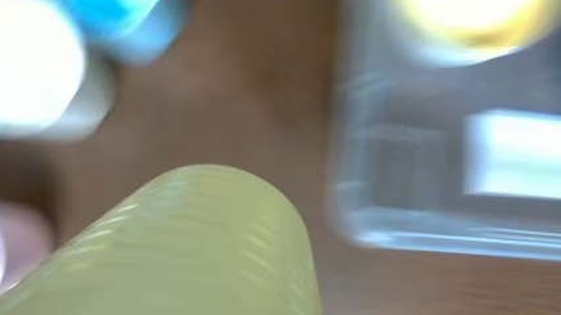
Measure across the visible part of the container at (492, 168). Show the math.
True size ≈ 20.0 cm
Edges: (533, 258), (550, 33)
Size in the image = √((550 - 533)² + (258 - 33)²) = 226 px
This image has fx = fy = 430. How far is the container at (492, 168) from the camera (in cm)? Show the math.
Depth = focal length × true size / size in the image = 430 × 20.0 / 226 = 38.1 cm
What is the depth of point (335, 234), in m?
0.371
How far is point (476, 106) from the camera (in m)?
0.375
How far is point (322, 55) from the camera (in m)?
0.361
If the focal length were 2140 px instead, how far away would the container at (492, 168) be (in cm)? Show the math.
Depth = focal length × true size / size in the image = 2140 × 20.0 / 226 = 189.4 cm
